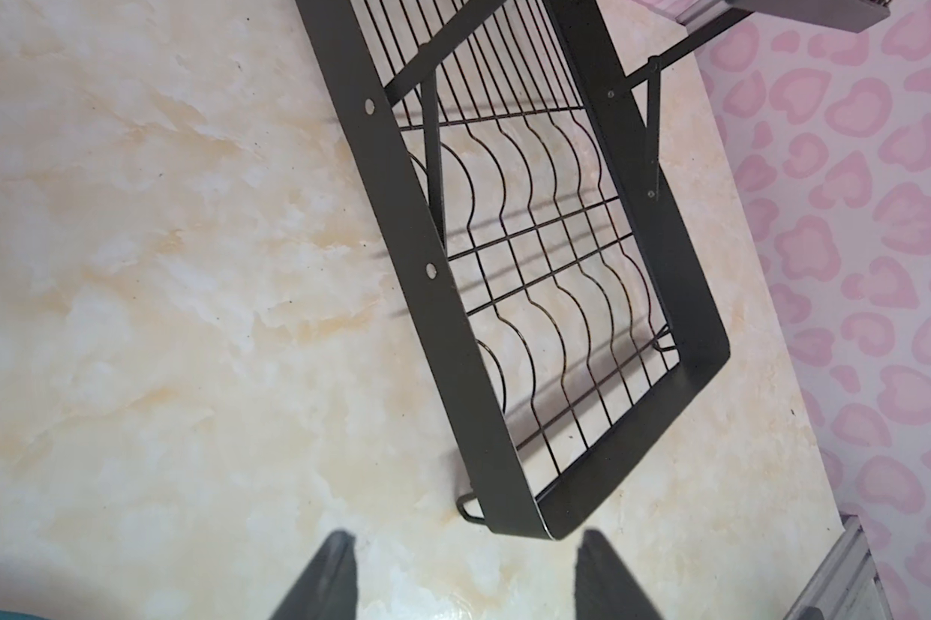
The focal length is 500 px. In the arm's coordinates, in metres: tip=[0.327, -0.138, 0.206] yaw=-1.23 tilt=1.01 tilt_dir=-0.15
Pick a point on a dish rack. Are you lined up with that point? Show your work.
Dish rack: at (504, 142)
Going straight down, the gripper lands at: (207, 518)
Error right in the picture: about 0.190 m
Error up in the picture: about 0.272 m
Picture right, in the arm's axes = (cos(yaw), sin(yaw)) = (cos(-1.23), sin(-1.23)) = (0.334, -0.942)
Picture up, in the arm's axes = (-sin(yaw), cos(yaw)) = (0.942, 0.334)
Move = error right * picture right + error up * picture up = 0.190 * (0.334, -0.942) + 0.272 * (0.942, 0.334) = (0.320, -0.088) m
New position = tip + move = (0.327, -0.138) + (0.320, -0.088) = (0.647, -0.226) m
Distance to move = sqrt(0.320^2 + (-0.088)^2) = 0.332 m
Lined up (within 0.02 m)? 0.332 >= 0.02, so no
